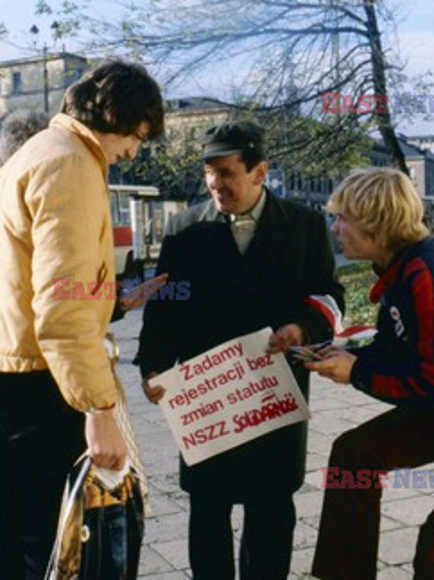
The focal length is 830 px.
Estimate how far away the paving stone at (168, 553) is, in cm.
379.1
